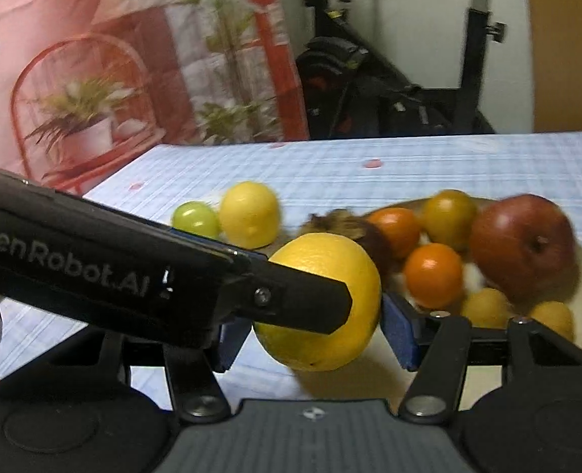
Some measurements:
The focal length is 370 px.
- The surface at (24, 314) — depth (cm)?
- 32.2 cm.
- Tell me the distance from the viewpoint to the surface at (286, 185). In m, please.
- 0.428 m.
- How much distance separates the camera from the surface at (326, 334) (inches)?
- 4.8 in.
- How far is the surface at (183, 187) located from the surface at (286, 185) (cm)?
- 15.6 cm.
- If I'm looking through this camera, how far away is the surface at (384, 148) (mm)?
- 453 mm.
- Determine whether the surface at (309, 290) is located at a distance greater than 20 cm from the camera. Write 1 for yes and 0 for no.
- 0
